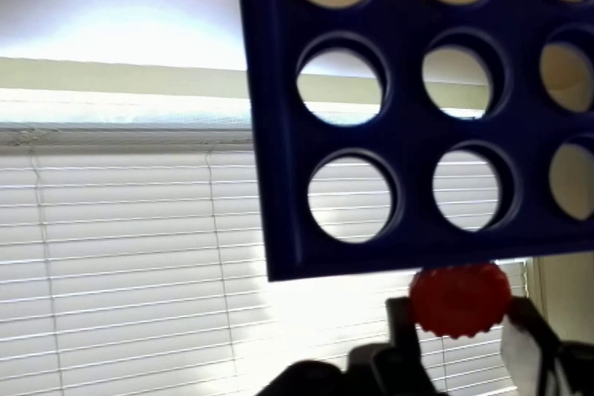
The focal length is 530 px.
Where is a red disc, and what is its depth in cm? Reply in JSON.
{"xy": [460, 300], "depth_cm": 15.7}
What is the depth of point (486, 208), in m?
0.834
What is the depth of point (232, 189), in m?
0.715
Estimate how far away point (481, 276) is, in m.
0.159
